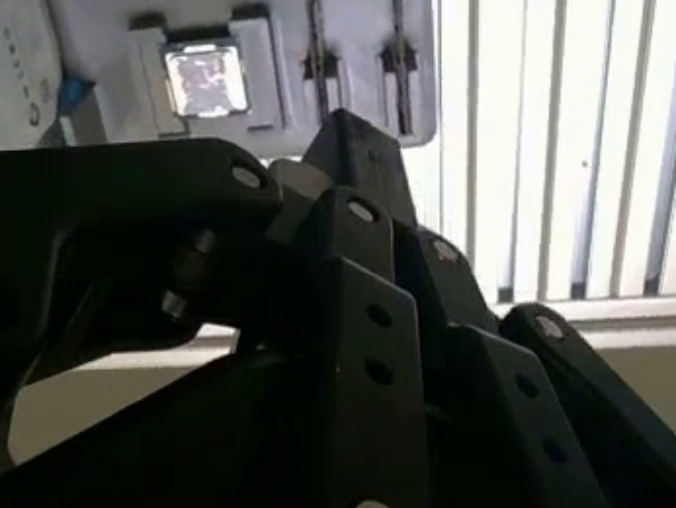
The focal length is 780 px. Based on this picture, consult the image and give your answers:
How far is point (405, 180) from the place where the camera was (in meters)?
0.142

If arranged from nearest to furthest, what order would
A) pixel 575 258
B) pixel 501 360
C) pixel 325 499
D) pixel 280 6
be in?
pixel 325 499 → pixel 501 360 → pixel 280 6 → pixel 575 258

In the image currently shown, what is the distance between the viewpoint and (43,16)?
32.6 centimetres

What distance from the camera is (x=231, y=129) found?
36.4 centimetres

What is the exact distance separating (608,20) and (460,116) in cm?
8.0

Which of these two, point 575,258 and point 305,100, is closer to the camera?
point 305,100

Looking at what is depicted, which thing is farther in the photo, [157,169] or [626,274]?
[626,274]

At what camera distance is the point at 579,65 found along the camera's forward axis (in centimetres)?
35.5

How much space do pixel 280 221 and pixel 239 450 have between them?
0.044 meters

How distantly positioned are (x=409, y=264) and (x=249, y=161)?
0.029 m

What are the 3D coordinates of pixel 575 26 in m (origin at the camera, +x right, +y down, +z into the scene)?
(0.108, -0.104, 0.345)

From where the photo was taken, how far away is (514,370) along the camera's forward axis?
9.6 cm

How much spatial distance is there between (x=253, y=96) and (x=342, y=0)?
60 millimetres

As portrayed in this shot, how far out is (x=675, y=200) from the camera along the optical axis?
396 millimetres

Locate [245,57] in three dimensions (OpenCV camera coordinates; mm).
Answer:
(-42, -88, 339)

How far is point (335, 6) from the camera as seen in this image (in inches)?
13.08

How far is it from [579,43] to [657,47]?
0.036m

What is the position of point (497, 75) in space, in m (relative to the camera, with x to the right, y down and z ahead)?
(0.075, -0.084, 0.359)

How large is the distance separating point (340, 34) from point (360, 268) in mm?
260

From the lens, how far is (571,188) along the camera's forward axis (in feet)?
1.289

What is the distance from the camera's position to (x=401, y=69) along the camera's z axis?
1.099 ft

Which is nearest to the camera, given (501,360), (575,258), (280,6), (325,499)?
(325,499)
